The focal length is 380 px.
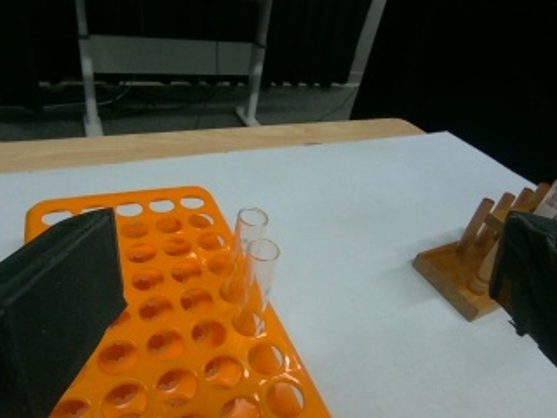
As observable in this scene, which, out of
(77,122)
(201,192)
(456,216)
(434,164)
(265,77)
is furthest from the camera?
(265,77)

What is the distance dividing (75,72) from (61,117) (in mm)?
364

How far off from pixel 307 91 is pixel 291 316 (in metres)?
2.390

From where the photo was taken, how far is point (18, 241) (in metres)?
0.277

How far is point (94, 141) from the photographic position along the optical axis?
17.33 inches

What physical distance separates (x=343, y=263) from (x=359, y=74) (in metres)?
2.712

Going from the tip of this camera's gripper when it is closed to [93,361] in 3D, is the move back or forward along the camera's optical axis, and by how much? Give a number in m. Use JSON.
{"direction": "forward", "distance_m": 0.057}

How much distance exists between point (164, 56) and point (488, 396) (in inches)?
66.22

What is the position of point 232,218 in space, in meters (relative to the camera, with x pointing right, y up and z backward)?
(-0.043, -0.009, -0.347)

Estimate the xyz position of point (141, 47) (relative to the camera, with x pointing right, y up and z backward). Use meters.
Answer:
(-0.566, 0.666, -1.537)

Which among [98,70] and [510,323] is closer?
[510,323]

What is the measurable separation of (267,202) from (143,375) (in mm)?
229

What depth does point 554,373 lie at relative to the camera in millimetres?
279

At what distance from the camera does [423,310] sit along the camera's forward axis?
11.95 inches

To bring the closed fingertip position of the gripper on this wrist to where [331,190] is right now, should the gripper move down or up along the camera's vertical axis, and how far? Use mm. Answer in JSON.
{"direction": "up", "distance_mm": 27}

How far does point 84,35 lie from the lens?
1.380 m

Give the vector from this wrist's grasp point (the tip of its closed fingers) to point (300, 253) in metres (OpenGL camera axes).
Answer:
(0.011, -0.032, -0.215)

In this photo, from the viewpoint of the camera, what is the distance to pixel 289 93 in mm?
2413

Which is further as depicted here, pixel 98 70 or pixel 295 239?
pixel 98 70

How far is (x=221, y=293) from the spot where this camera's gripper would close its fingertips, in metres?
0.117

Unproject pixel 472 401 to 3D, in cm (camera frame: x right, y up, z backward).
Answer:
(12.6, -12.6, -24.8)

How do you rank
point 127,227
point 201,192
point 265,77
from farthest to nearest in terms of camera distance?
point 265,77, point 201,192, point 127,227

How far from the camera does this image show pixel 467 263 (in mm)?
336

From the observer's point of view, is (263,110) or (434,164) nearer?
(434,164)

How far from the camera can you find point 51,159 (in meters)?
0.393

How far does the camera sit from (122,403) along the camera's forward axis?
0.163 meters

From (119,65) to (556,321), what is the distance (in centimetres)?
174.7
